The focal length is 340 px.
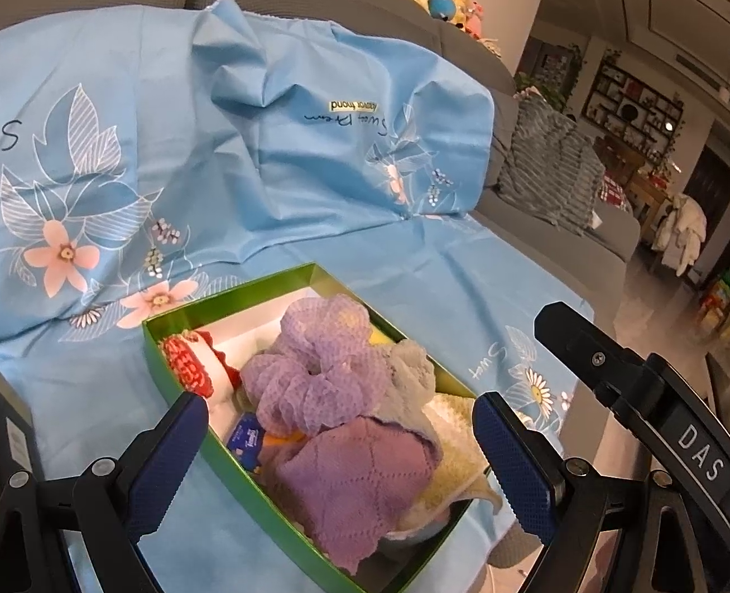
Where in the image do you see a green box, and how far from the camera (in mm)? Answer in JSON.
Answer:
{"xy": [284, 521], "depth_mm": 160}

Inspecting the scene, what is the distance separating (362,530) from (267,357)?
0.490 feet

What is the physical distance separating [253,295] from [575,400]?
17.93 inches

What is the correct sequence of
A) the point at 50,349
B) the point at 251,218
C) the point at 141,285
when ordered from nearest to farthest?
the point at 50,349 < the point at 141,285 < the point at 251,218

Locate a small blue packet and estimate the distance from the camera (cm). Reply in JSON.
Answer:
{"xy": [248, 432], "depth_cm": 23.9}

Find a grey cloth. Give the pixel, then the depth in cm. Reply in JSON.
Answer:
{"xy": [412, 379], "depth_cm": 25.2}

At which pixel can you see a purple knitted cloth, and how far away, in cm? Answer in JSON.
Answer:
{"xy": [361, 474], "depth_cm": 17.6}

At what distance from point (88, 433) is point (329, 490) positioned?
223 mm

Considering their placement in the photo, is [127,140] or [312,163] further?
[312,163]

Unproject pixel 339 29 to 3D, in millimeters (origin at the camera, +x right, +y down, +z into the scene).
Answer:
(-39, -501, 502)

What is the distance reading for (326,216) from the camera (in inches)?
20.84

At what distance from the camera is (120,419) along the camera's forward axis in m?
0.233

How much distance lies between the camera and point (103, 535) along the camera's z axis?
1.57 inches

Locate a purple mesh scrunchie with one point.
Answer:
(322,362)

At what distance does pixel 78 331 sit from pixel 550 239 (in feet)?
3.590

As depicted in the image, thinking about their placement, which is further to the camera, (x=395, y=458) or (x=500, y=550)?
(x=500, y=550)

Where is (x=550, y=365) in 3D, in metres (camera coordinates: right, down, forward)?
(0.273, 0.099, 0.444)

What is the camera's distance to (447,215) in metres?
0.746

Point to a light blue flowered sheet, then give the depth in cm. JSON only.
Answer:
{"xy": [245, 151], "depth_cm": 40.3}

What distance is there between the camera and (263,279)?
32.1 cm

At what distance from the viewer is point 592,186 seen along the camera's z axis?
1.010 metres

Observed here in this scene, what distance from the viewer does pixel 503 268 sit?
0.629 metres

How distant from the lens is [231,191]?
0.417 metres
